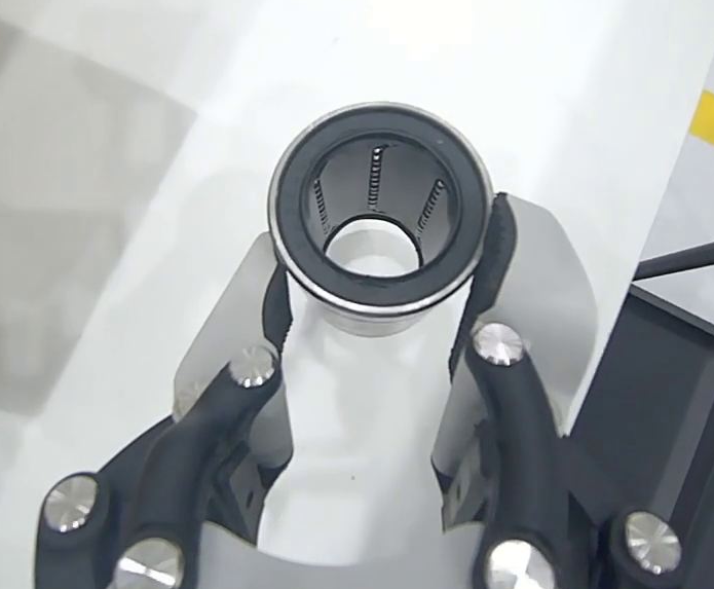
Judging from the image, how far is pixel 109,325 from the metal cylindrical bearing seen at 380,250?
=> 4.8 in.
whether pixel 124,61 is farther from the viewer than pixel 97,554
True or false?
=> True.
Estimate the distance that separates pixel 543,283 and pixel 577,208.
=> 5.5 in.
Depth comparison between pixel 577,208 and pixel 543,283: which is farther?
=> Pixel 577,208.
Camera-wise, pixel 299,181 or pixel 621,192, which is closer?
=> Pixel 299,181.
